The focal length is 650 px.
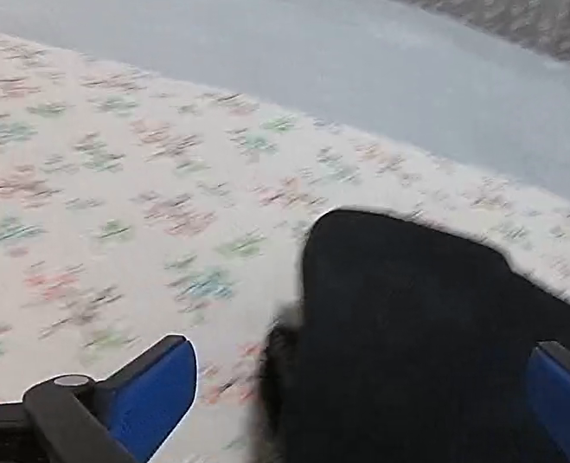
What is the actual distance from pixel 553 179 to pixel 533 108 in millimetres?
256

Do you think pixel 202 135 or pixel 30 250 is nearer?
pixel 30 250

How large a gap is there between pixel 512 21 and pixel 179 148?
1.949 meters

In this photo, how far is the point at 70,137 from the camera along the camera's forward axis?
0.471 meters

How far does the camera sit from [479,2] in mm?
2088

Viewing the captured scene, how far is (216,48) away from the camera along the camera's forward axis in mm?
726

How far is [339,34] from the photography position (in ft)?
3.002

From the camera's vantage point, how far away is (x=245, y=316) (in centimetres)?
37.3

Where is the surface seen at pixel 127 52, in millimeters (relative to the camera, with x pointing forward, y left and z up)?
(642, 166, 183)

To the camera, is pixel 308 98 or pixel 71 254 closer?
pixel 71 254

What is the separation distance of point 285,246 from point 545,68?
3.113ft

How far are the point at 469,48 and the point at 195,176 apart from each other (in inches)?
31.37

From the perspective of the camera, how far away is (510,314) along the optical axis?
1.107 feet

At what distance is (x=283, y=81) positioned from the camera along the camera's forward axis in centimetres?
69.2

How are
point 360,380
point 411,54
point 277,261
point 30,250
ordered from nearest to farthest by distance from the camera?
point 360,380
point 30,250
point 277,261
point 411,54

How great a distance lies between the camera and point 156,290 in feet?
1.214

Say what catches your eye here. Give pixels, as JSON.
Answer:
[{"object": "black pants", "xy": [409, 354]}]

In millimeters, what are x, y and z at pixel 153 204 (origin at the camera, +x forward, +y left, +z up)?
(433, 89, 18)
